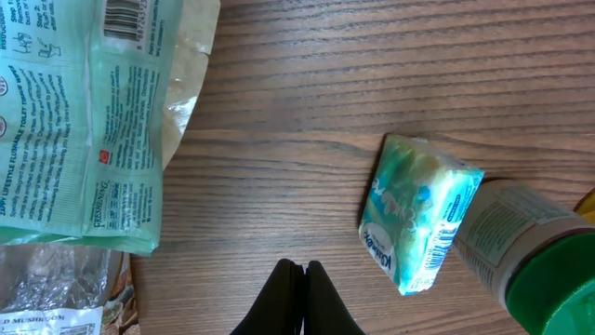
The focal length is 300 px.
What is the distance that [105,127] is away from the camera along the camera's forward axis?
0.402 ft

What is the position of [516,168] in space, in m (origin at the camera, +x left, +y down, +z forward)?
(-0.149, 0.000, 0.205)

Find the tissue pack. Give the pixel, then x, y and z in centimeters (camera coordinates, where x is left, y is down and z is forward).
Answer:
(420, 213), at (-6.0, 2.2, 14.7)

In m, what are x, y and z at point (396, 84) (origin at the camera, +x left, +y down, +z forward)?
(-0.054, -0.046, 0.167)

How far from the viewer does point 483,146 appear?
19.3cm

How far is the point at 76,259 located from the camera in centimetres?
14.8

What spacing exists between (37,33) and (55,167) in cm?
5.0

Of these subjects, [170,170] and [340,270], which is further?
[340,270]

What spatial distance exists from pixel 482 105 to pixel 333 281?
0.155 meters

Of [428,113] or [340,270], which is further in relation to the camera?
[340,270]

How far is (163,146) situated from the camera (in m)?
0.162

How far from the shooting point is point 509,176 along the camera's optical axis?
207mm

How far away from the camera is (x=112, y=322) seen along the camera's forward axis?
0.560 feet

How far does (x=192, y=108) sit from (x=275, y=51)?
0.169 feet

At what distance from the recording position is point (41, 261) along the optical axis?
0.469 feet

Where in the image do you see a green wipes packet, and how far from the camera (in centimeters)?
(85, 122), 12.1 centimeters

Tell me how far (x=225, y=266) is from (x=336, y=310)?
0.156 meters

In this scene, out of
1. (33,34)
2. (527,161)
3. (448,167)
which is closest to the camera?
(33,34)

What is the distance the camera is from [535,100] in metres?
0.184
